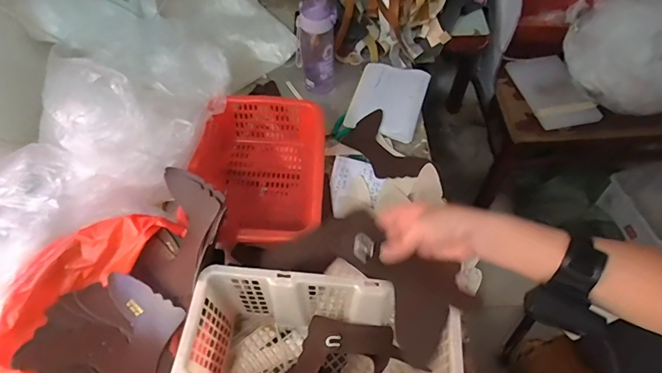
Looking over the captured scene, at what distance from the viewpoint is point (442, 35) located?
1.061 m

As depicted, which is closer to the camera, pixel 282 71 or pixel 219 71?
pixel 219 71

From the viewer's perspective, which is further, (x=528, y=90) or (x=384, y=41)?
(x=528, y=90)

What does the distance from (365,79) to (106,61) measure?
0.538 m

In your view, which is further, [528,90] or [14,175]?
[528,90]

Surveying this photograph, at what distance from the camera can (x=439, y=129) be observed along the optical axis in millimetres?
1803

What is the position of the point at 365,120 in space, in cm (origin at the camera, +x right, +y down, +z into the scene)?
(7.4, -14.2, 92.9)

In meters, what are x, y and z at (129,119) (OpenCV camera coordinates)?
(-0.280, -0.092, 0.601)

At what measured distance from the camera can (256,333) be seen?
0.697 m

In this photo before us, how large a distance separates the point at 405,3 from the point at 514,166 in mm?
743

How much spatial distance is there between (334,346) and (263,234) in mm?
207

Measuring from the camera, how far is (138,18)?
891 mm

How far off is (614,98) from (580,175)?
0.329 meters

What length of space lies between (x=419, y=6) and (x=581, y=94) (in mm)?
624

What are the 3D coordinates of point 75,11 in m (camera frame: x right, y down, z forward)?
(-0.500, -0.341, 0.849)

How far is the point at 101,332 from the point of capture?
24.11 inches

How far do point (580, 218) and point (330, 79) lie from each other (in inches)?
41.31

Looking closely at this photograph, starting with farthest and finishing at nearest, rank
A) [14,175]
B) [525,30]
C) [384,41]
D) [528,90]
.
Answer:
[525,30]
[528,90]
[384,41]
[14,175]

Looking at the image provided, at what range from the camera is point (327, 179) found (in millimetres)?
838

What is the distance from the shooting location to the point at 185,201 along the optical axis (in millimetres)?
696

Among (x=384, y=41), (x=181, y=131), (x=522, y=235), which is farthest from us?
(x=384, y=41)

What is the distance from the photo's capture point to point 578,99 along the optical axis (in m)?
1.258

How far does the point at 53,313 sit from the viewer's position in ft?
2.001
